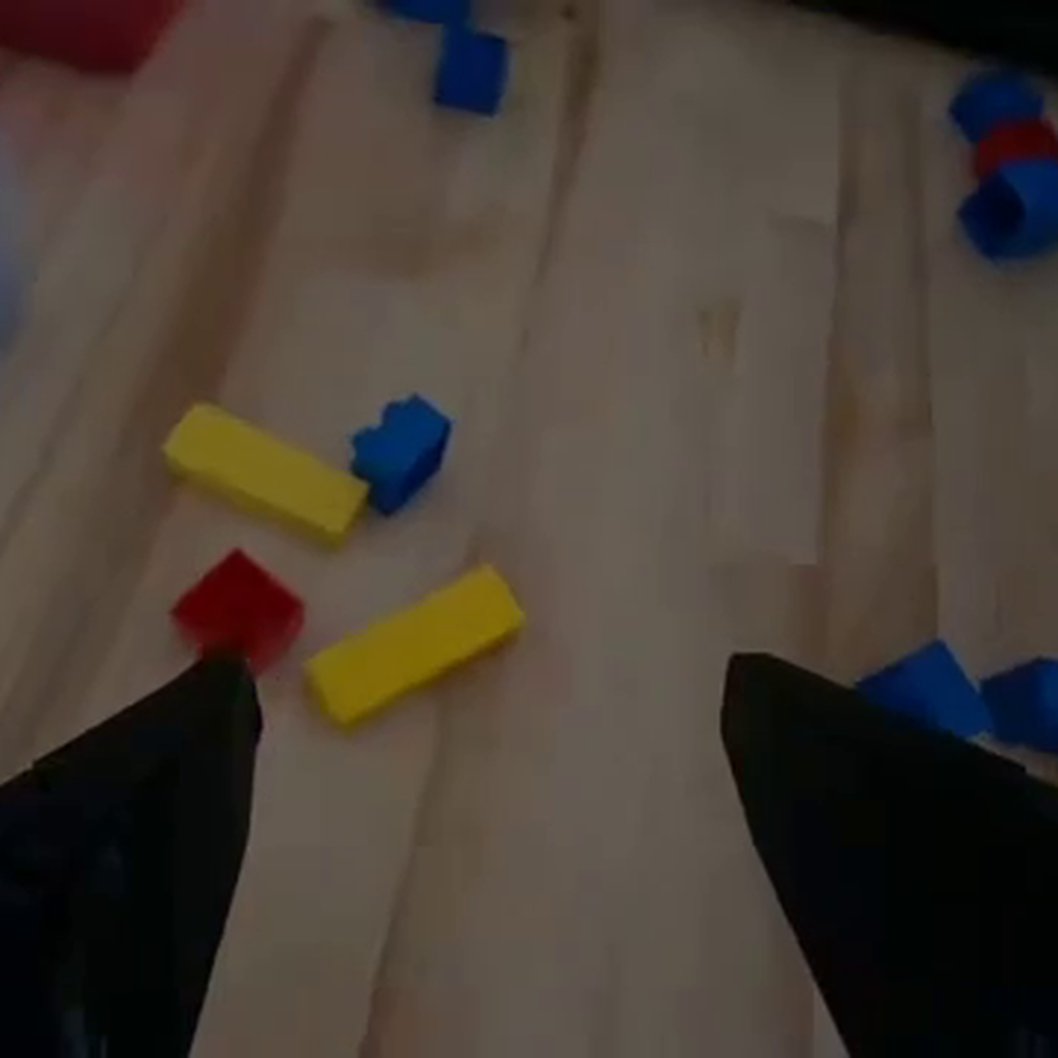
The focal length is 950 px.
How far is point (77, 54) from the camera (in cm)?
42.7
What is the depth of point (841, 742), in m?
0.084
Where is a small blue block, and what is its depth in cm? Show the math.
Position in the image: (401, 445)
Edges: (368, 481), (440, 408)
Size in the image = √((440 − 368)² + (481 − 408)²) = 103 px
Actual size ≈ 3.7 cm
Distance from the camera = focal length × actual size ÷ size in the image = 950 × 3.7 ÷ 103 = 34.1 cm
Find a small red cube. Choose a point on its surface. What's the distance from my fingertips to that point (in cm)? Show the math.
Where the fingertips would meet: at (509, 703), depth ≈ 11.0 cm
Small red cube: at (242, 606), depth ≈ 31.0 cm
Forward = object depth − fingertip depth = 31.0 − 11.0 = 20.0 cm
Right of the fingertips ≈ -6.8 cm
Down from the fingertips ≈ 0.4 cm
Distance = √(forward² + right² + down²) = √(20.0² + (-6.8)² + 0.4²) = 21.1 cm
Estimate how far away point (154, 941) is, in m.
0.074
